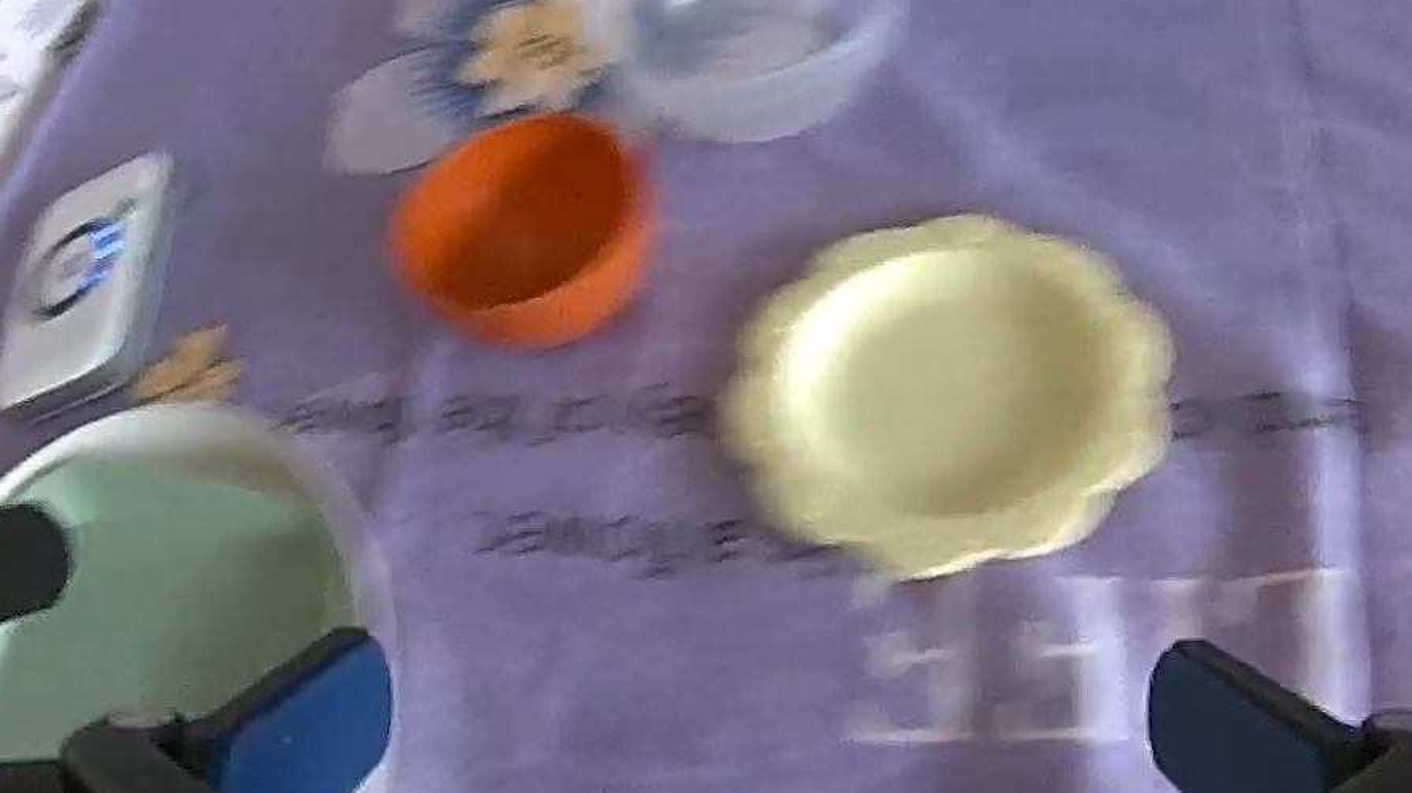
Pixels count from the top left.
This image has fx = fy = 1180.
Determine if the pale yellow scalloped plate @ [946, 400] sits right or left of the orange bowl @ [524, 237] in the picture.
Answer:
right
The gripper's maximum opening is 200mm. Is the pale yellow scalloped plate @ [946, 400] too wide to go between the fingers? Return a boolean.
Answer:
false
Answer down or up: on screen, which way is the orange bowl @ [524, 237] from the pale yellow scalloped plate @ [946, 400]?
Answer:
up
